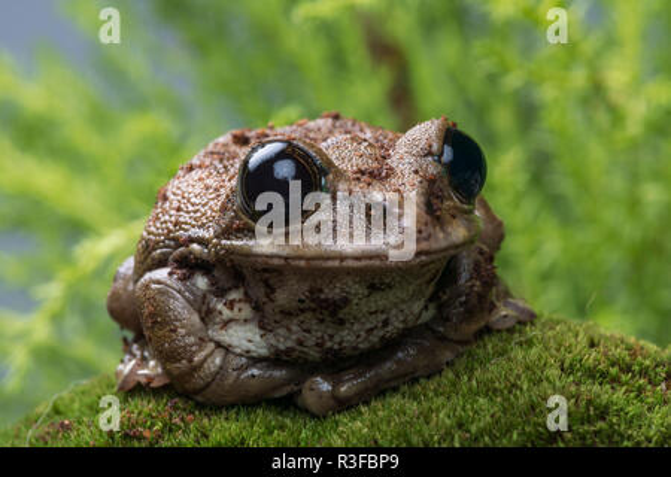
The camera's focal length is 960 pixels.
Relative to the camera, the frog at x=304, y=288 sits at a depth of 13.1 cm.
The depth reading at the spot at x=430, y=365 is 14.0 cm.
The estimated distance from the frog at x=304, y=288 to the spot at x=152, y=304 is 2.4 cm.
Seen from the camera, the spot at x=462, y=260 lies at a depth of 14.3 cm.
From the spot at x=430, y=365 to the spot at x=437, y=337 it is 0.5 cm.
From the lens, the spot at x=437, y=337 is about 14.2 cm away.
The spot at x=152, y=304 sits 14.0 cm from the camera.
